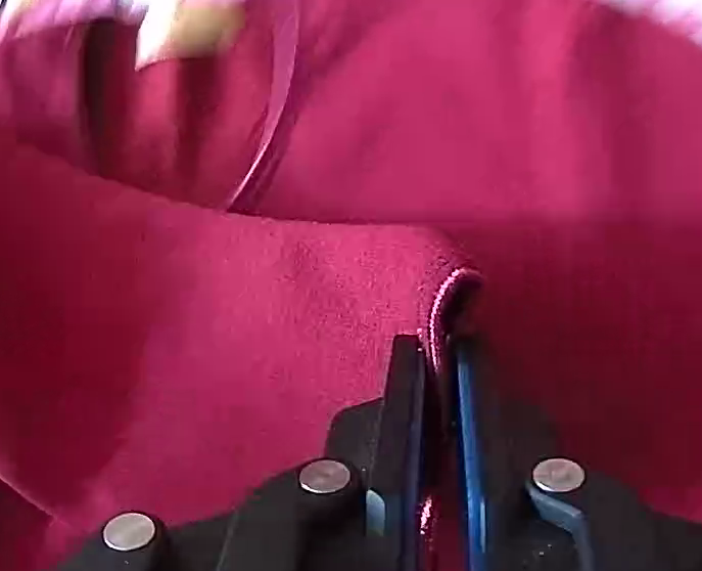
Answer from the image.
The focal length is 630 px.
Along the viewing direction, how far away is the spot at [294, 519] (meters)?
0.076
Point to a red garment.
[646, 323]
